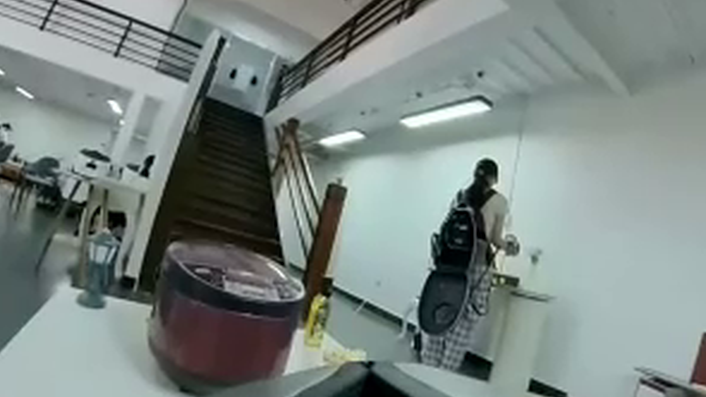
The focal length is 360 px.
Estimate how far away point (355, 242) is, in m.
5.061
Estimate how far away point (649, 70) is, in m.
2.297
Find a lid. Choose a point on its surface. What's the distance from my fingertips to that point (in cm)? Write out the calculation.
Where the fingertips would meet: pixel (384, 353), depth ≈ 11.0 cm
Lid: pixel (221, 276), depth ≈ 55.0 cm
Forward = object depth - fingertip depth = 55.0 - 11.0 = 44.0 cm
Right of the fingertips ≈ -23.0 cm
Down from the fingertips ≈ 9.0 cm
Distance = √(forward² + right² + down²) = √(44.0² + (-23.0)² + 9.0²) = 50.5 cm
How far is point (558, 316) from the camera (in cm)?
244.9
